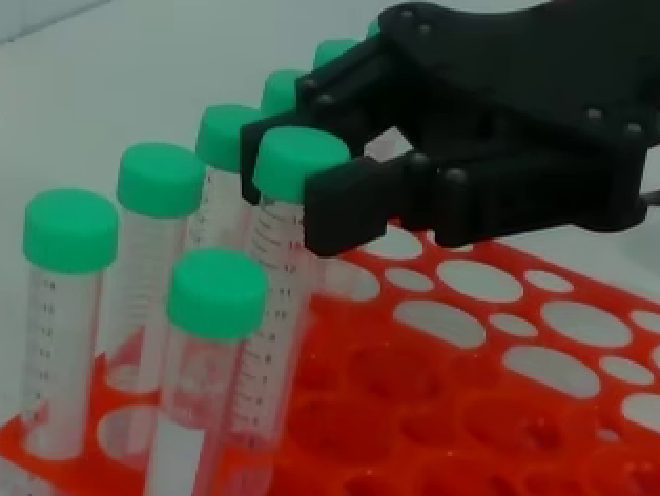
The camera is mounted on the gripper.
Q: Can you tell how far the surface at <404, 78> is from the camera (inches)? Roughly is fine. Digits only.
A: 13
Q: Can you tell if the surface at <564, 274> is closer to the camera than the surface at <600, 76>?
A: no
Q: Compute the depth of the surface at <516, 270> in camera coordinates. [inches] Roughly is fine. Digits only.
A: 18
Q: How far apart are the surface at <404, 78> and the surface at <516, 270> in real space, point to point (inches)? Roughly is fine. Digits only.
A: 6
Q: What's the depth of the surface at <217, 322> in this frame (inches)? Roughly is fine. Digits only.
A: 10
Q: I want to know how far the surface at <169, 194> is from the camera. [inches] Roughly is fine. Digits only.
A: 12
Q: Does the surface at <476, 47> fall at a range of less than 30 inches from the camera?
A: yes
